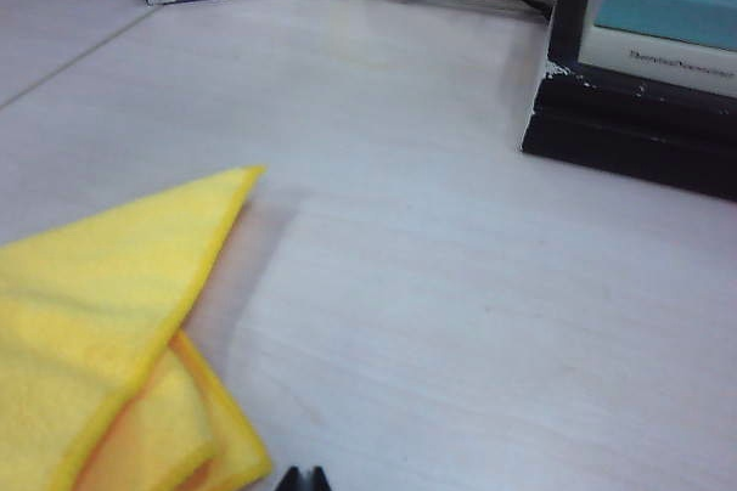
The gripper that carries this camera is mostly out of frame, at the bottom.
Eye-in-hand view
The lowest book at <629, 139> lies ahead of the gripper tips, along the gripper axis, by 26.4 centimeters.
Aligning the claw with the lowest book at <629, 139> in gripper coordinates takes 16.8 centimeters to the right and 3.2 centimeters down.
